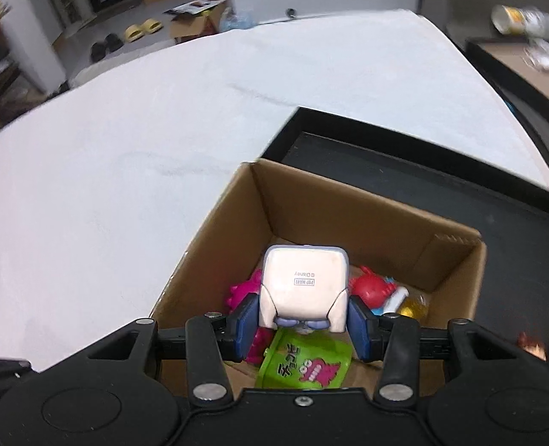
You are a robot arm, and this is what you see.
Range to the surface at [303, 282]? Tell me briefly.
5.1 inches.
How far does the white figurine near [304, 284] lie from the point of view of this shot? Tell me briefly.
5.1 inches.
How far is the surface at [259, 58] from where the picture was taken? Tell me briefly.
The surface at [259, 58] sits about 17.2 inches away.
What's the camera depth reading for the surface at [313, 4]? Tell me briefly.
It's 47.2 inches away.
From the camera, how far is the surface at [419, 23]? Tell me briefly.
Somewhere near 17.4 inches.
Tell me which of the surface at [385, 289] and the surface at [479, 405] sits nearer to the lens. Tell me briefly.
That would be the surface at [479, 405].
